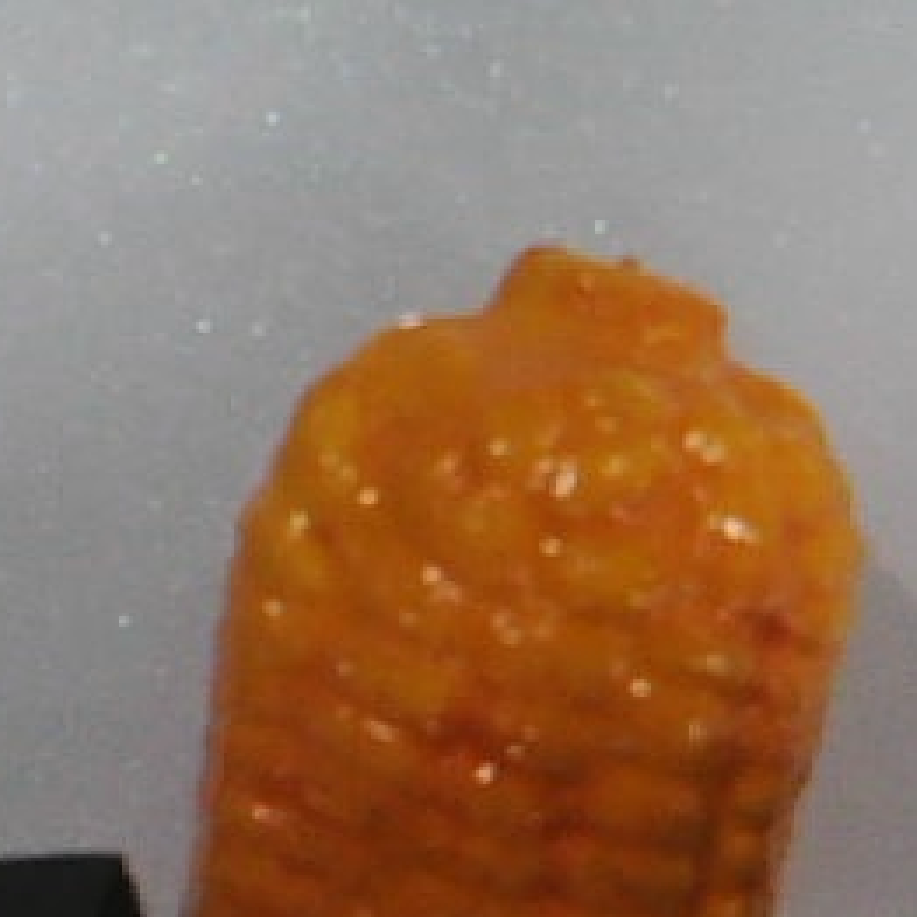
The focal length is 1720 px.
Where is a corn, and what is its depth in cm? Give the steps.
Location: (547, 565)
Edges: (209, 803), (774, 878)
Apparent size = sqrt((774 - 209)^2 + (878 - 803)^2) = 570 px
Physical size: about 3.8 cm
Depth = focal length * physical size / apparent size = 1720 * 3.8 / 570 = 11.5 cm
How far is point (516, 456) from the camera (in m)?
0.11
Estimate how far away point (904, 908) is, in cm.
15.2
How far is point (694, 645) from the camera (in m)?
0.11
